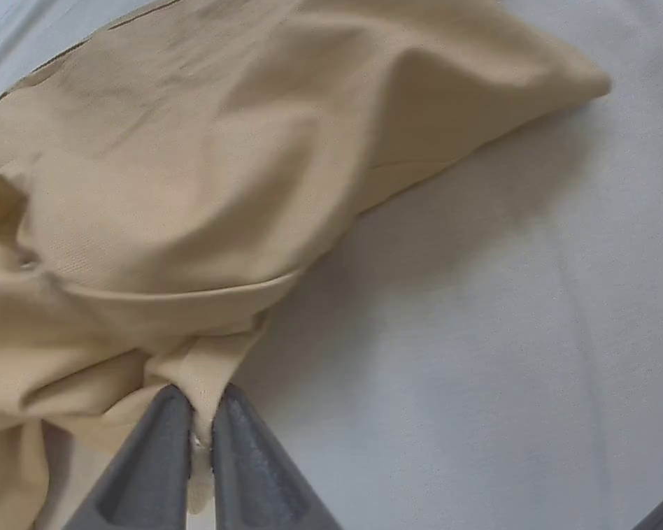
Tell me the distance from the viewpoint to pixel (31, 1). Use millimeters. 348 millimeters
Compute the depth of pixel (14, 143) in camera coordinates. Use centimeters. 16.5 centimeters
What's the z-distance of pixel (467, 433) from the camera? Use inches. 4.1 inches
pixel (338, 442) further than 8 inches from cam nope
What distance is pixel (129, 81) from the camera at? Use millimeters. 180 millimeters
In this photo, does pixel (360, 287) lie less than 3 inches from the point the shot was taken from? nope
